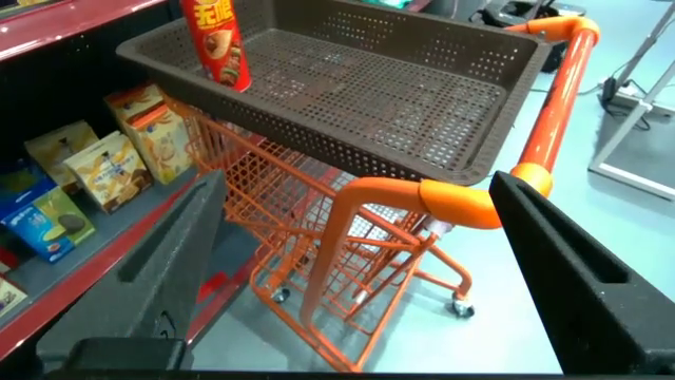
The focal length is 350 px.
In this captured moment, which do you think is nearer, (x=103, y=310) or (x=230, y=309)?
(x=103, y=310)

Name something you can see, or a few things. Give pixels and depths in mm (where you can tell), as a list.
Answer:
- cart handle (548,106)
- tray (423,116): 491 mm
- can (216,42): 451 mm

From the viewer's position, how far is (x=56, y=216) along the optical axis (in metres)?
0.57

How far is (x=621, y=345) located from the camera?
6.5 centimetres

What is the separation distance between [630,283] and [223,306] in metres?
1.05

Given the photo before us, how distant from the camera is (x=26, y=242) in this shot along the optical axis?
554 millimetres

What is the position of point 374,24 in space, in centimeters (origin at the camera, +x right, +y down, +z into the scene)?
(6.2, -27.2, 56.1)

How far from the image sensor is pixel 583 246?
0.09 metres

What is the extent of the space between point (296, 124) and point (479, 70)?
1.069ft

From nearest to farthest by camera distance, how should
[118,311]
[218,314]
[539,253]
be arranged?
[118,311] < [539,253] < [218,314]

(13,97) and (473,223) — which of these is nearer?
(473,223)

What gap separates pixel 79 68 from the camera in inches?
25.95

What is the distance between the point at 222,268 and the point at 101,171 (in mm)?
485

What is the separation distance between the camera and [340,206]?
0.37 meters

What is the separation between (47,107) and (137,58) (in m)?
0.33

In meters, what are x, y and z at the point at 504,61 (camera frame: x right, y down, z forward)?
(0.250, -0.192, 0.509)

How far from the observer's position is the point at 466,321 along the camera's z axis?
41.88 inches

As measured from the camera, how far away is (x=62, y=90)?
0.65m
